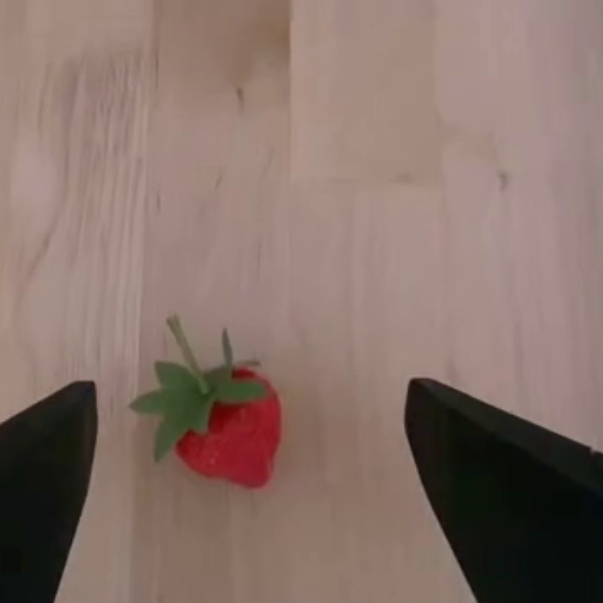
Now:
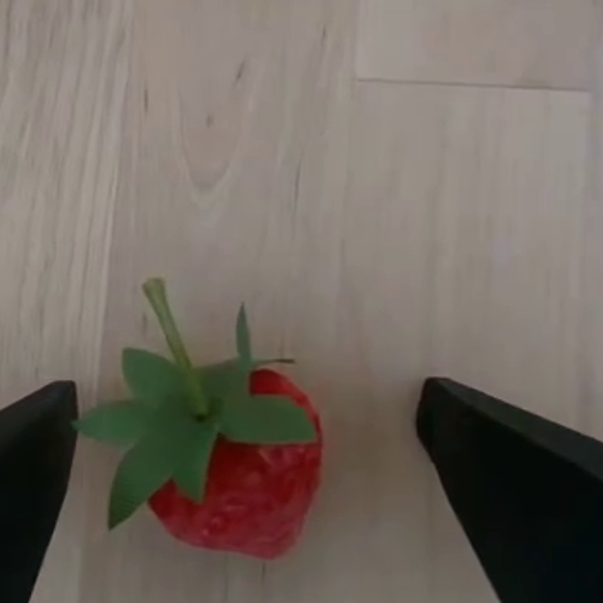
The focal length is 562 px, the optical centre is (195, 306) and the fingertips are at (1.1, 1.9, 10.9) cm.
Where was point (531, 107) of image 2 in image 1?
[403, 197]
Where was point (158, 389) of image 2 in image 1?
[177, 382]
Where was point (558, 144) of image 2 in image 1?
[422, 218]
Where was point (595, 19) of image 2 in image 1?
[440, 134]
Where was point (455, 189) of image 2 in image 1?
[358, 250]
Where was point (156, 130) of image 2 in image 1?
[167, 221]
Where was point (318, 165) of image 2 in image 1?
[271, 238]
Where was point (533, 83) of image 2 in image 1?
[403, 181]
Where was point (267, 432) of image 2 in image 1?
[240, 398]
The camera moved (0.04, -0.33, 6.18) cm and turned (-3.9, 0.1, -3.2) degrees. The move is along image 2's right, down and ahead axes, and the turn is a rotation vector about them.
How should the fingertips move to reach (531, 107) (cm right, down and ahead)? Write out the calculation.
Match in image 1: (403, 197)
Lens distortion: small
Without the rotation = (403, 197) rotated by (3.9, -0.1, 3.2) degrees = (412, 169)
Parallax in x = 412 − 531 = -119 px
Pixels from centre = 412 − 195 = 217 px
Depth = (focal length × move right − pixels from centre × move ahead) ÷ parallax = (562 × 0.04 − 217 × 6.18) ÷ (-119) = (22.48 − 1341.06) ÷ (-119) = -1318.58 ÷ (-119) = 11.1 cm
Right of the camera = (x − centre x) × depth ÷ focal length = (531 − 195) × 11.1 ÷ 562 = 6.6 cm
Down from the camera = (y − centre y) × depth ÷ focal length = (107 − 306) × 11.1 ÷ 562 = -3.9 cm
Offset = (right, down, depth) − fingertips = (6.6, -3.9, 11.1) − (1.1, 1.9, 10.9) = (5.5, -5.8, 0.2) cm
Is that point where the fingertips would close? no
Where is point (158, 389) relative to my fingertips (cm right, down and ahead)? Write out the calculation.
Match in image 1: (177, 382)
Lens distortion: small
Without the rotation = (177, 382) rotated by (3.9, -0.1, 3.2) degrees = (173, 342)
Parallax in y = 342 − 389 = -47 px
Pixels from centre = 342 − 306 = 36 px
Depth = (focal length × move down − pixels from centre × move ahead) ÷ parallax = (562 × (-0.33) − 36 × 6.18) ÷ (-47) = (-185.46 − 222.48) ÷ (-47) = -407.94 ÷ (-47) = 8.7 cm
Right of the camera = (x − centre x) × depth ÷ focal length = (158 − 195) × 8.7 ÷ 562 = -0.6 cm
Down from the camera = (y − centre y) × depth ÷ focal length = (389 − 306) × 8.7 ÷ 562 = 1.3 cm
Offset = (right, down, depth) − fingertips = (-0.6, 1.3, 8.7) − (1.1, 1.9, 10.9) = (-1.7, -0.6, -2.2) cm
Is that point where the fingertips would close? maybe
